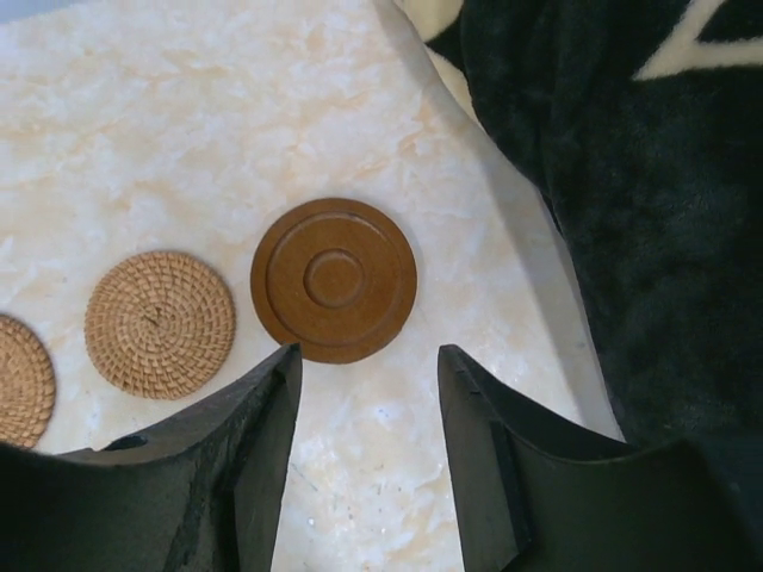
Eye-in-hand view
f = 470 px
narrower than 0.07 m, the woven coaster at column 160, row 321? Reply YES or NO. NO.
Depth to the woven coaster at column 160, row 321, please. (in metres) 0.306
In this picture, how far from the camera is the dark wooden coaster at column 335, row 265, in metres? 0.309
